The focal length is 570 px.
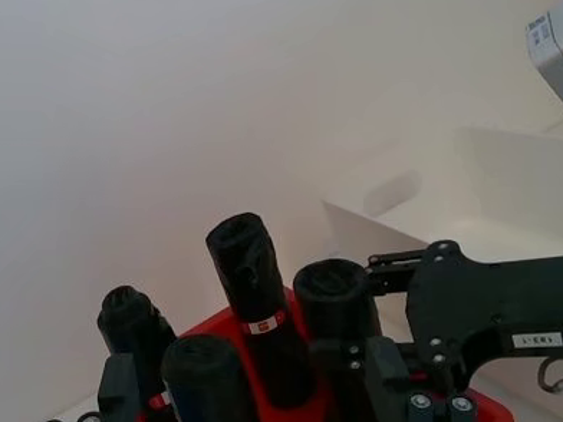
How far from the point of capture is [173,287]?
564 millimetres

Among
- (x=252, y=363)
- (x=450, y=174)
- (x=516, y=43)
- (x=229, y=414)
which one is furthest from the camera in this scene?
(x=516, y=43)

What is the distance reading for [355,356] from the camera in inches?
12.45

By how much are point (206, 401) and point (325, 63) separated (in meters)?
0.420

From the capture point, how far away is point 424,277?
31.3cm

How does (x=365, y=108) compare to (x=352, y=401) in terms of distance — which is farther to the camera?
(x=365, y=108)

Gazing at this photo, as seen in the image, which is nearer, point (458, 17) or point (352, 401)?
point (352, 401)

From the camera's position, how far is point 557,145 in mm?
526

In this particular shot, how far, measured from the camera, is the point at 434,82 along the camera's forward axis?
702 millimetres

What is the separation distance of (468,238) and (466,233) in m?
0.012

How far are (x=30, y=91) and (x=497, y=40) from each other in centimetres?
58.4

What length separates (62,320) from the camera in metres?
0.506

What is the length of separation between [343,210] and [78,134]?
242mm

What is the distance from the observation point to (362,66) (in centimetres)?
63.4

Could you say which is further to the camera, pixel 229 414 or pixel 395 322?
pixel 395 322

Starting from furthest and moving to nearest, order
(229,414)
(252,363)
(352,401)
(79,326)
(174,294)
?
(174,294) > (79,326) > (252,363) > (352,401) > (229,414)

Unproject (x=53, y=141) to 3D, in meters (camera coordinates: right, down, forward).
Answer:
(-0.194, -0.059, 0.465)

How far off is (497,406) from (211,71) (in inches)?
14.38

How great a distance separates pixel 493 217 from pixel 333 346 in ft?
1.204

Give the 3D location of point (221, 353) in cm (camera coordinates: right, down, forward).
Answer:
(-3.0, 7.0, 28.3)

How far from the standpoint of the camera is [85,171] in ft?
1.596

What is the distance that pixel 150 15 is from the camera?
1.598ft

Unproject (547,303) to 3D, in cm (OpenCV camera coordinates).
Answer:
(12.2, 4.2, 27.6)
